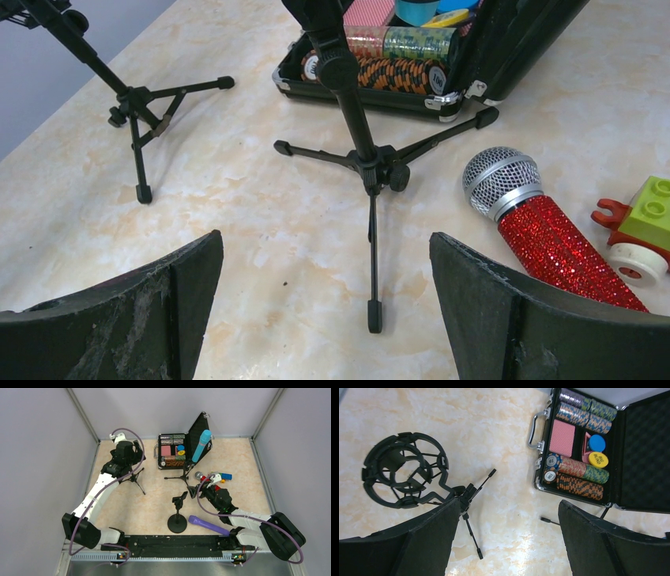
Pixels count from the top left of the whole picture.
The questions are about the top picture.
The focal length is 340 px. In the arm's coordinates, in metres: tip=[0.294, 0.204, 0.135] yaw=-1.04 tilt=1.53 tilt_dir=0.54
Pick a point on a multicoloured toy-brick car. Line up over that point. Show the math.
Multicoloured toy-brick car: at (644, 229)
Going straight down, the gripper lands at: (375, 316)
Error right in the image ≈ 0.161 m
Error up in the image ≈ 0.023 m
Image right, in the arm's axes = (cos(yaw), sin(yaw)) = (cos(-1.04), sin(-1.04)) = (0.506, -0.862)
Image up, in the arm's axes = (-sin(yaw), cos(yaw)) = (0.862, 0.506)
Move = error right * image right + error up * image up = 0.161 * (0.506, -0.862) + 0.023 * (0.862, 0.506) = (0.101, -0.127) m
Goal = tip + move = (0.294, 0.204) + (0.101, -0.127) = (0.395, 0.077) m
Distance to move = sqrt(0.101^2 + (-0.127)^2) = 0.162 m
Lined up before the move (within 0.02 m)? 0.162 >= 0.02, so no
